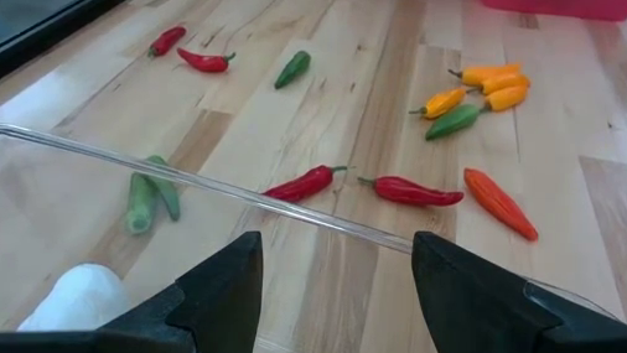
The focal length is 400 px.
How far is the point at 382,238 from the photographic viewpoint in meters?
0.243

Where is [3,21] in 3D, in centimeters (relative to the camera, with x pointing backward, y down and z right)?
(-218.8, -86.9, -174.3)

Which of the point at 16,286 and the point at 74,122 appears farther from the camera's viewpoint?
the point at 74,122

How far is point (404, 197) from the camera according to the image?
260mm

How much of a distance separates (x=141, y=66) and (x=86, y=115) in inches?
3.30

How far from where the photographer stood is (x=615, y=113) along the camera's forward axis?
34.8 cm

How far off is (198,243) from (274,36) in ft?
0.897

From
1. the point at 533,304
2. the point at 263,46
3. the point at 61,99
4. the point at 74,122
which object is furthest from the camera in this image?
the point at 263,46

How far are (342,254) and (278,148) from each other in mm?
104

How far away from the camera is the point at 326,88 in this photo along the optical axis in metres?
0.360

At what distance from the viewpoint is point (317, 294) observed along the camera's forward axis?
214 millimetres

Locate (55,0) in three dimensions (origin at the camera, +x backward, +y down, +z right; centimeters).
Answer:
(-240.8, -108.0, -158.7)

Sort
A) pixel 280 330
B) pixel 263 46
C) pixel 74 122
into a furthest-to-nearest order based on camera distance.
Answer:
pixel 263 46 → pixel 74 122 → pixel 280 330

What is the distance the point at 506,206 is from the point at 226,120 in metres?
0.212

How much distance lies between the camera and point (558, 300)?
69 millimetres

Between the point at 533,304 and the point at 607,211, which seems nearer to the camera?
the point at 533,304

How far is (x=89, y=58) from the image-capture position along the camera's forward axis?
385 mm

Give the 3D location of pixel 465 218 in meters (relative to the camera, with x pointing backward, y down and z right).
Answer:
(-0.257, 0.027, 0.096)

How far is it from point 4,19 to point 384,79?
269.4 centimetres

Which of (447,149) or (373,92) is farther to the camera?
(373,92)

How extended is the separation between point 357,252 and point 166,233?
0.376ft

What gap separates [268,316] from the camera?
0.204 meters

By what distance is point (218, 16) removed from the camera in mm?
462
